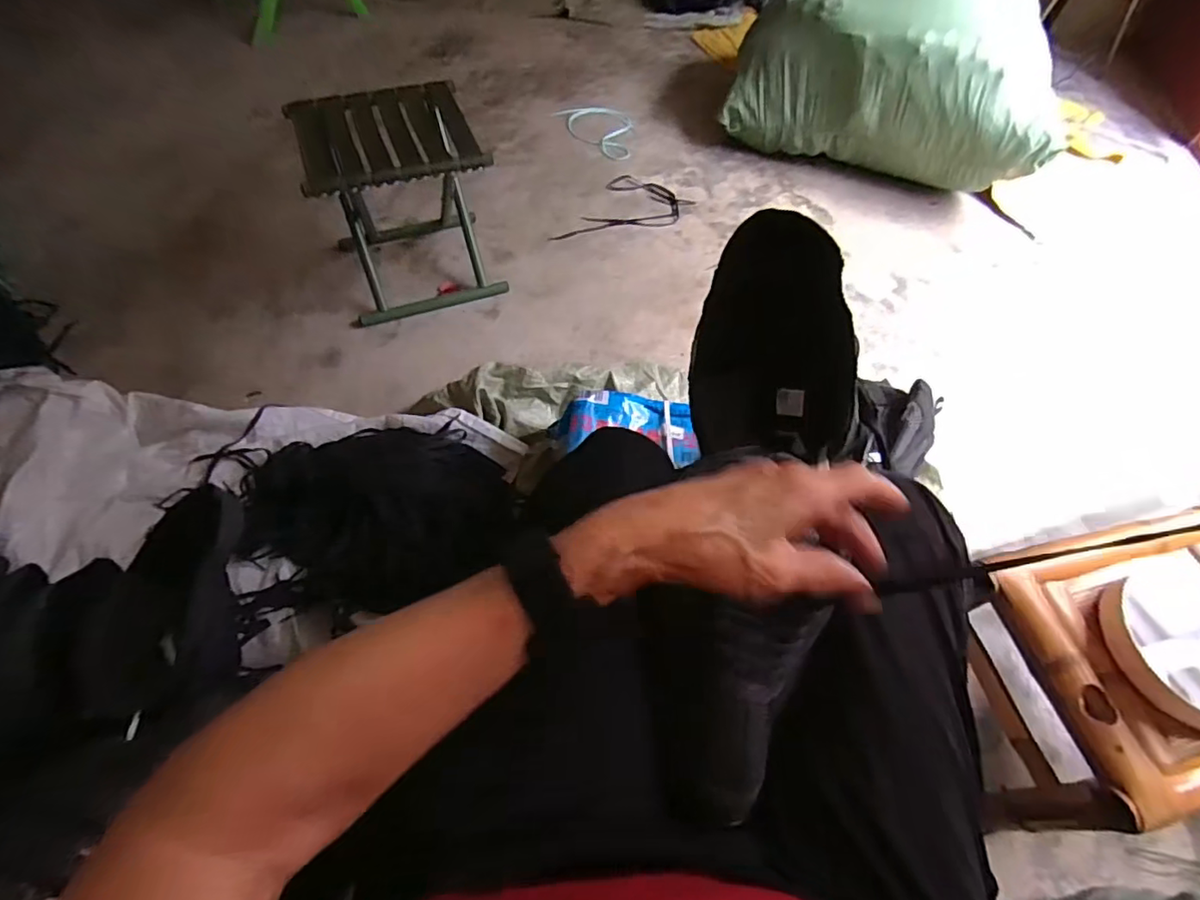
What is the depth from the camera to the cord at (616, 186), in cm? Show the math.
Opposite edges: (550, 237), (678, 220)
Real size parallel to the image plane ~ 31.3 cm
Size in pixels = sqrt((678 - 550)**2 + (237 - 220)**2) = 129 px
Focal length ~ 560 px
Distance from the camera = focal length * real size / size in pixels = 560 * 31.3 / 129 = 135.9 cm
